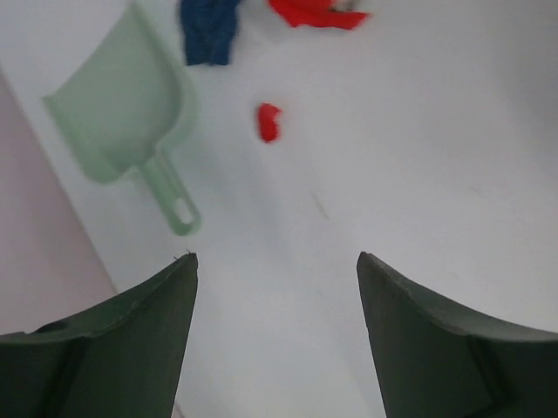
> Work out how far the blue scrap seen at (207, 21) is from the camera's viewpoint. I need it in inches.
10.7 in from the camera.
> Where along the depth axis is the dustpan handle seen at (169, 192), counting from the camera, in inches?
Depth: 12.8 in.
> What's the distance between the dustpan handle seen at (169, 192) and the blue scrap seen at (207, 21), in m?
~0.153 m
